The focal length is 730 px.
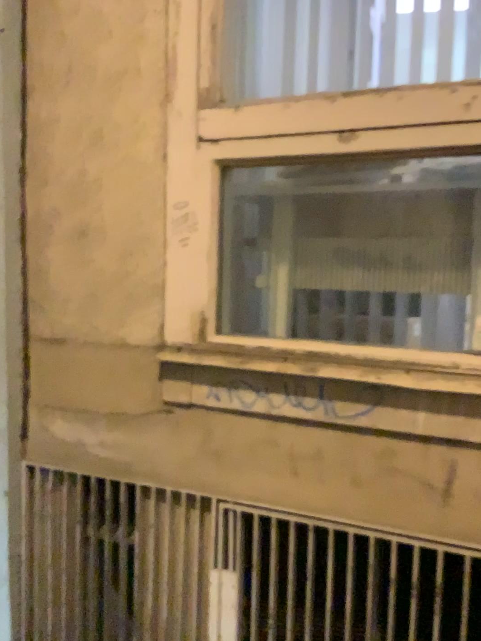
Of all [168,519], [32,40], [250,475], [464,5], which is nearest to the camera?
[464,5]

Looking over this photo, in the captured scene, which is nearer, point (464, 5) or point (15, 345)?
point (464, 5)

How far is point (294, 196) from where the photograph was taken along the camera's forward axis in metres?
2.01

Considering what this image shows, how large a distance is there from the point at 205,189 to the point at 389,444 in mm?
782

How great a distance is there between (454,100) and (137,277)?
36.1 inches

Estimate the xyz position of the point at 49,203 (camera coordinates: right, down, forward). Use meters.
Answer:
(-0.54, -0.33, 2.13)

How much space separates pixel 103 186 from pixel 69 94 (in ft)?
0.93

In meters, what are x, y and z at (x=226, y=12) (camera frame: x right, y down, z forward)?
(-0.03, -0.76, 1.85)

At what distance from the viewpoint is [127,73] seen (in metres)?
1.97

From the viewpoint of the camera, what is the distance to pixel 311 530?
6.58 ft

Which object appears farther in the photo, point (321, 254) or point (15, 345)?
point (15, 345)

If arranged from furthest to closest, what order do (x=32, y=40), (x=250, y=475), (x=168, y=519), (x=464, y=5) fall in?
(x=32, y=40)
(x=168, y=519)
(x=250, y=475)
(x=464, y=5)

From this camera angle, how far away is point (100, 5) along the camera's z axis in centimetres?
201

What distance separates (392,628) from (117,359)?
103 cm

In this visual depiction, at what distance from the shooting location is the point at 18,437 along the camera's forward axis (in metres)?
2.23

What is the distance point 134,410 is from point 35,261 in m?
0.54

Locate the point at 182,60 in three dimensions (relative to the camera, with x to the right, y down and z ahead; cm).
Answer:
(-15, -65, 187)

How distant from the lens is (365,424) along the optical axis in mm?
1671

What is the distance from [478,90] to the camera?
1518mm

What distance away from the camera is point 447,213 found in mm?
1634

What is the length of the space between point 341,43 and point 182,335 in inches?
34.6

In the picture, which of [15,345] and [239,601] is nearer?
[239,601]

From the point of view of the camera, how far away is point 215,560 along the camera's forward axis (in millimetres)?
1893
